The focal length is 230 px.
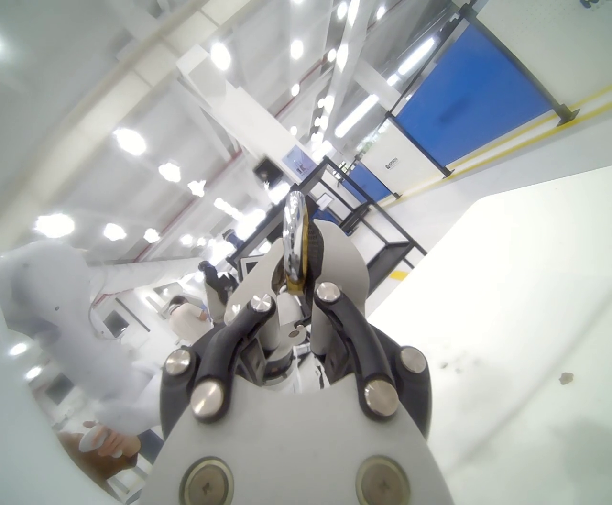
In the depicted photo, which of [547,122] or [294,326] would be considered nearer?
[294,326]

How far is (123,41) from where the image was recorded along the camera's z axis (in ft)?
7.50

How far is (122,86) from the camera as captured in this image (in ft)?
7.69

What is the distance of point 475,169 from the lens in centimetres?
235.5

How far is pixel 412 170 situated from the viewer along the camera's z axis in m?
3.34

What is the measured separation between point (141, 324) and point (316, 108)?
642.2cm

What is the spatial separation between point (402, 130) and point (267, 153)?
1764mm

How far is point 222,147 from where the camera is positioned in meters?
4.63

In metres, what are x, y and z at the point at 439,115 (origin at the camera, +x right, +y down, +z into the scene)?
(1.455, -1.366, 2.384)

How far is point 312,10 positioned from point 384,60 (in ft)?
8.61

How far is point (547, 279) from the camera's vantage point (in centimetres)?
28.8

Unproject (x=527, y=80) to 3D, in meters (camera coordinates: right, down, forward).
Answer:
(1.752, -1.281, 1.622)

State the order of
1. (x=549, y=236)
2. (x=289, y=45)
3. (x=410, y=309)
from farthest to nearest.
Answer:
(x=289, y=45) > (x=410, y=309) > (x=549, y=236)

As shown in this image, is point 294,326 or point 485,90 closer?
point 294,326

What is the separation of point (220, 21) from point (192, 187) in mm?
3096

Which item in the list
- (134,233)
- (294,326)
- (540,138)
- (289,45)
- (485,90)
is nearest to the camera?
(294,326)

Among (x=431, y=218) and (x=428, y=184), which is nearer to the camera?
(x=431, y=218)

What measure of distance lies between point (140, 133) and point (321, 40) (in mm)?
3656

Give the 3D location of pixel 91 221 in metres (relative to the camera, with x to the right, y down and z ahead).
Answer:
(-3.324, -0.348, 3.451)

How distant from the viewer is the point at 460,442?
0.23 metres

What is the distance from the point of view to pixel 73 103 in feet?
7.67

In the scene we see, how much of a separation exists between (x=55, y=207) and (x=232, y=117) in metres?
2.58

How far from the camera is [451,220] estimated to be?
6.628ft
